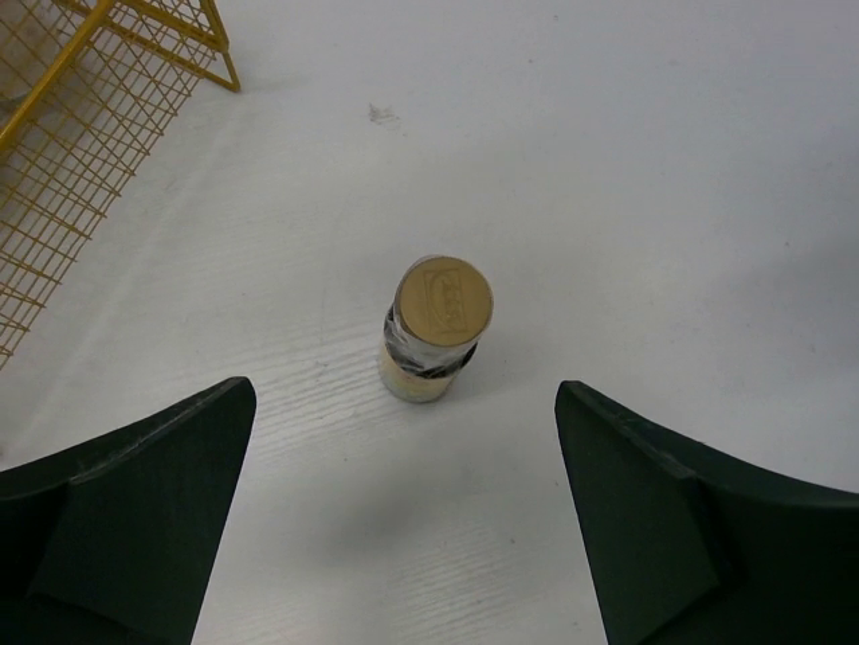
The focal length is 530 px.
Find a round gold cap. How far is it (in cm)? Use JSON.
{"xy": [443, 296], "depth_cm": 15.4}
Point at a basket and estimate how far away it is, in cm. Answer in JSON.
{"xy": [94, 128], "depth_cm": 31.0}
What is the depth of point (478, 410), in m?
0.296
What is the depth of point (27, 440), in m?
0.277
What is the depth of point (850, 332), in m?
0.321
